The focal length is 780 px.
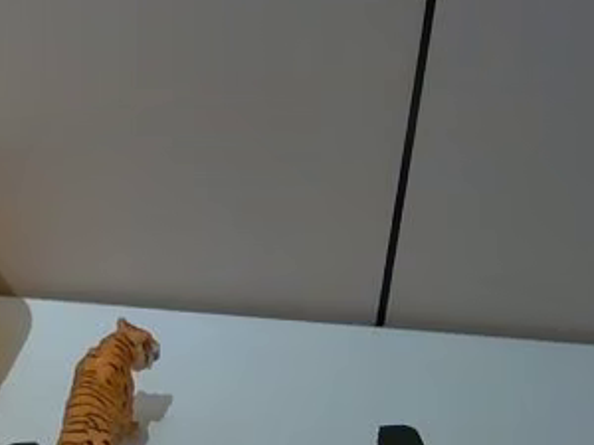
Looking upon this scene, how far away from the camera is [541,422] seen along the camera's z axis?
377 mm

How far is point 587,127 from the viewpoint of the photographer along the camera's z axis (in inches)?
15.22

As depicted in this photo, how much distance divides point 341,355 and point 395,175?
0.10 meters

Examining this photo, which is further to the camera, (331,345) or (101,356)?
(331,345)

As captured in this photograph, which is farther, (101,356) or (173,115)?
(173,115)

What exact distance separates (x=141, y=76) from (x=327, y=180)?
0.345 feet

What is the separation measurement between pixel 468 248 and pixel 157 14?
0.640ft

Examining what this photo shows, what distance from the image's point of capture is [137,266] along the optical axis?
0.42m

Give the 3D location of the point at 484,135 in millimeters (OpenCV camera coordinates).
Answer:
(87, -40, 388)

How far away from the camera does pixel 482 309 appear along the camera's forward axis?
435 millimetres

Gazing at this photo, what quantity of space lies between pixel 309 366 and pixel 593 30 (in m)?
0.20

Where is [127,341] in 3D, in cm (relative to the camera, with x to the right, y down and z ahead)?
(-7.1, 5.0, 32.0)

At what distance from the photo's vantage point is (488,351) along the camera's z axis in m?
0.42

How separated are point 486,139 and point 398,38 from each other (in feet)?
0.21

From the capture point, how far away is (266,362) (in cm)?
39.7

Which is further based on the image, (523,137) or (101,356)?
(523,137)

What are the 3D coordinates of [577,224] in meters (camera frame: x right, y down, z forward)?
(0.138, 0.002, 0.410)

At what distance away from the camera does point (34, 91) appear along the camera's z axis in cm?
37.8

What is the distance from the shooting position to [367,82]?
37.6 cm

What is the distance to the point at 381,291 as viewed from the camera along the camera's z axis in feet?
1.42

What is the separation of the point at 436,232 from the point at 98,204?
0.18 metres
